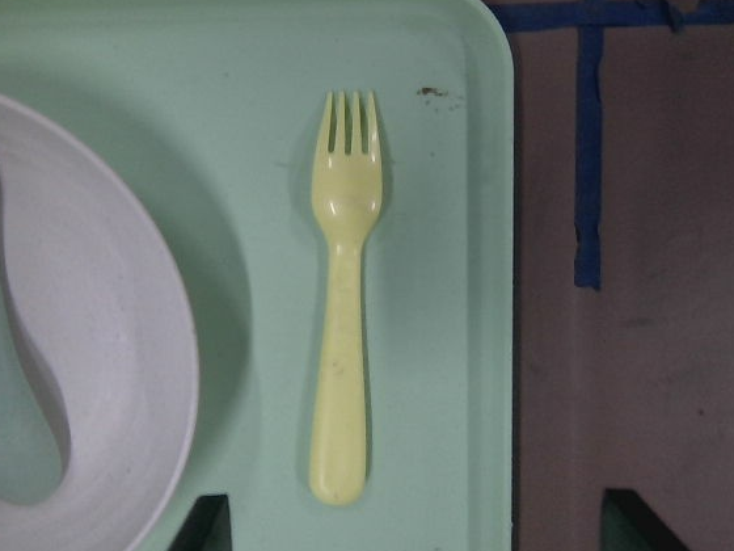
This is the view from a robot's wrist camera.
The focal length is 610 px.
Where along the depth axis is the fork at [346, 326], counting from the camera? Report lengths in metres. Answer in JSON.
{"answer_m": 0.234}
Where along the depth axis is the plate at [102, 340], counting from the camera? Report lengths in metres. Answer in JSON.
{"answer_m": 0.229}
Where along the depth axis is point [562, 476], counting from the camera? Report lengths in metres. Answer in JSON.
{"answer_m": 0.246}
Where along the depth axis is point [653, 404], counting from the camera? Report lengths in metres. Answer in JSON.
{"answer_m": 0.245}
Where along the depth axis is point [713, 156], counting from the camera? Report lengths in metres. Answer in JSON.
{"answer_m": 0.236}
